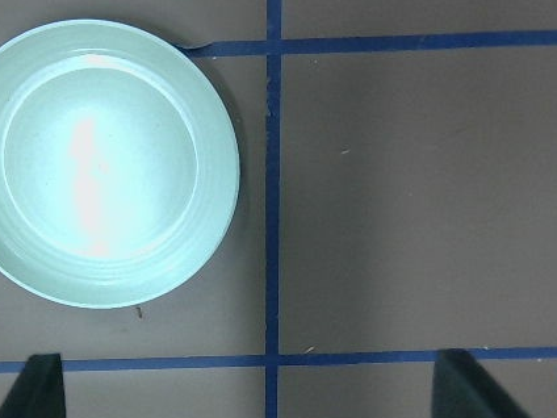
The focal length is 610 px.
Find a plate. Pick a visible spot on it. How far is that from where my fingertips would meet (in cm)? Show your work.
Where the fingertips would meet: pixel (247, 364), depth ≈ 15.9 cm
Plate: pixel (92, 157), depth ≈ 42.9 cm
Ahead = object depth - fingertip depth = 42.9 - 15.9 = 27.0 cm
Right of the fingertips ≈ -8.9 cm
Down from the fingertips ≈ -7.9 cm
Straight-line distance = √(ahead² + right² + down²) = √(27.0² + (-8.9)² + (-7.9)²) = 29.5 cm
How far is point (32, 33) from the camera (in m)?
0.388
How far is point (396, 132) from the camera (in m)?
0.428
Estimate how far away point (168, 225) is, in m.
0.440
